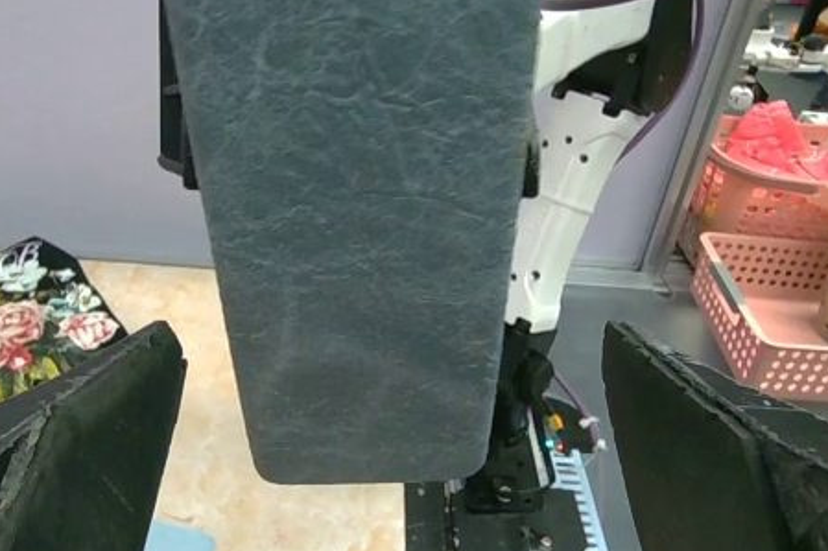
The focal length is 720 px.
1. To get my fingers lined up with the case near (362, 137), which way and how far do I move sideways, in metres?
Approximately 0.006 m to the left.
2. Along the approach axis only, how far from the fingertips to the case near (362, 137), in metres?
0.025 m ahead.
